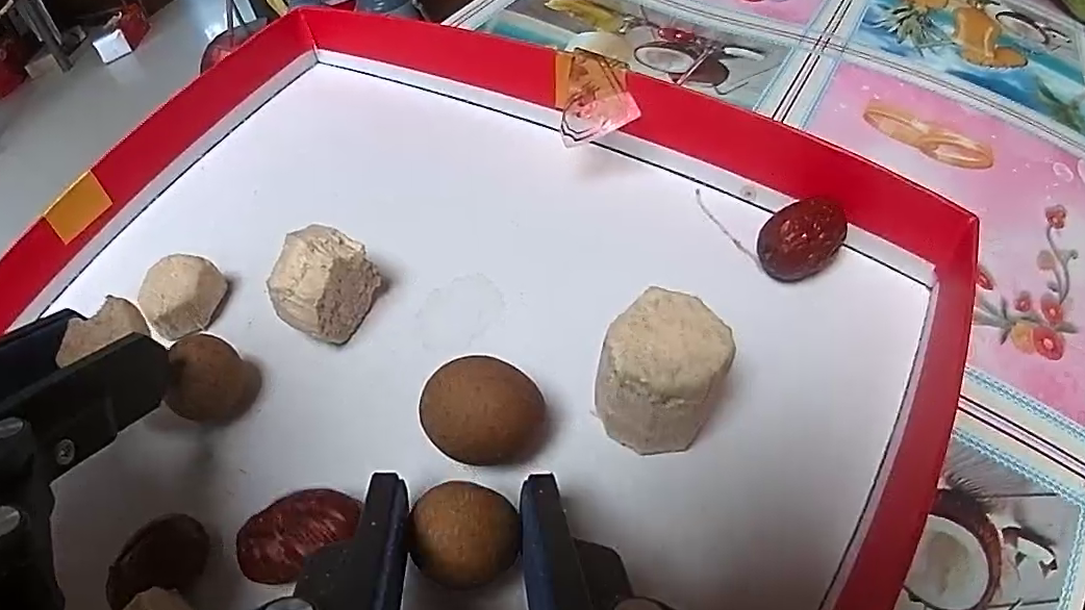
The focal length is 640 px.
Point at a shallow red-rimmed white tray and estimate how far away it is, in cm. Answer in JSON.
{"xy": [408, 136], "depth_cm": 21.6}
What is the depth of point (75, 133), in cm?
219.1
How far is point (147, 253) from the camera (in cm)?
20.8
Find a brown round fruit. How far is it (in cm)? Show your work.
Location: (478, 409)
Edge pixels: (423, 392), (540, 430)
Apparent span = √((540 - 423)² + (430 - 392)²) = 123 px
Actual span ≈ 2.6 cm
Depth = focal length · actual span / apparent span = 640 · 2.6 / 123 = 13.5 cm
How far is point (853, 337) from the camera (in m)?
0.141
